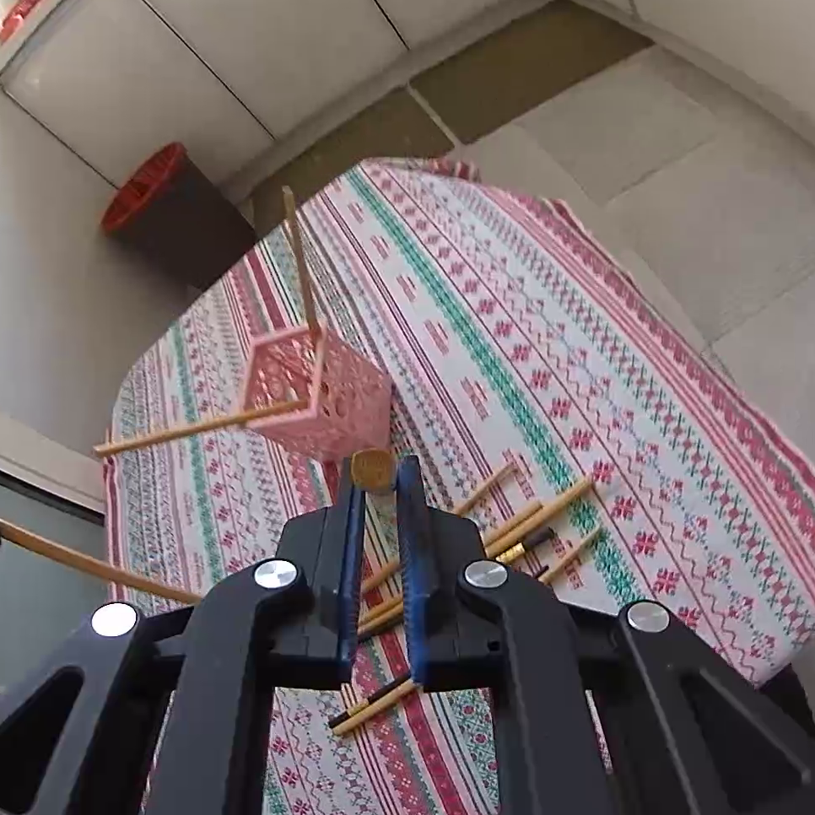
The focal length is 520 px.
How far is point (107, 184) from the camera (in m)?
1.147
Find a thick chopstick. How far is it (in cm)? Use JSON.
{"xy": [274, 407], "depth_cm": 36.8}
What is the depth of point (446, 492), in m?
0.360
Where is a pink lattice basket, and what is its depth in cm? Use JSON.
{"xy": [345, 419], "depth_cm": 35.9}
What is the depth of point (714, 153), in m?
0.649
